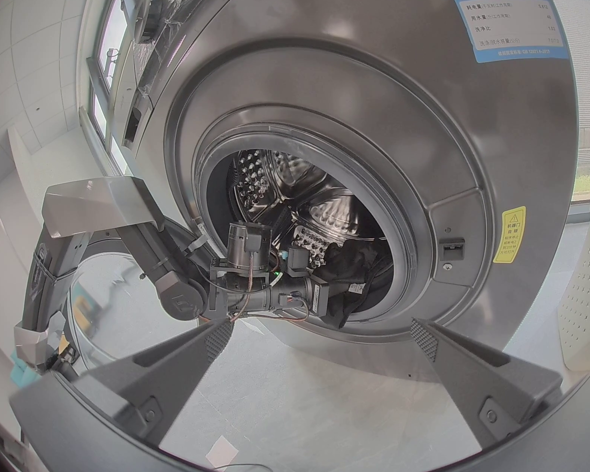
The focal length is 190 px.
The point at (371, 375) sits 452 millimetres from the camera.
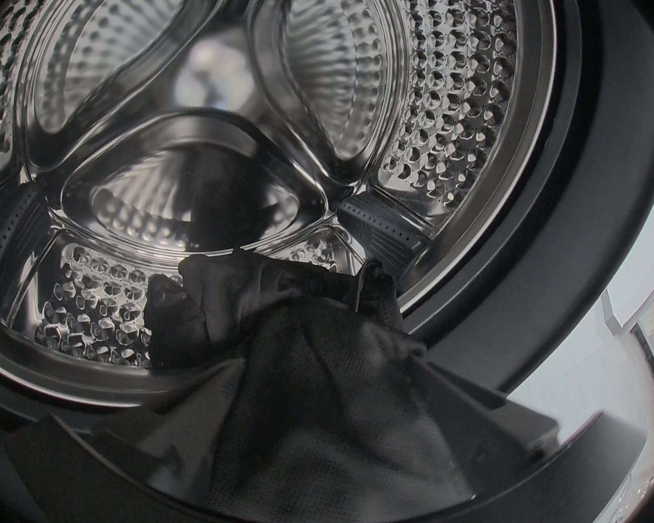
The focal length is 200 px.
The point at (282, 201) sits 287 millimetres from the camera.
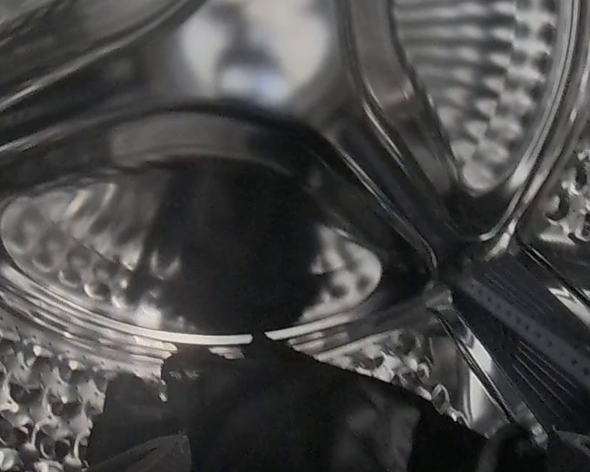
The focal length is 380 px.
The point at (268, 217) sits 263 millimetres from the camera.
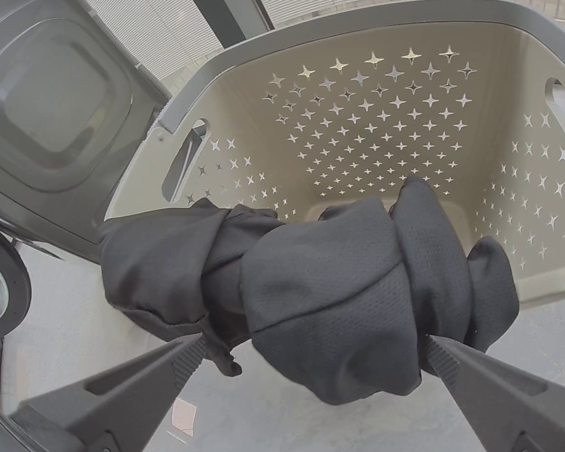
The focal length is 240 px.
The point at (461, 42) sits 155 millimetres from the camera.
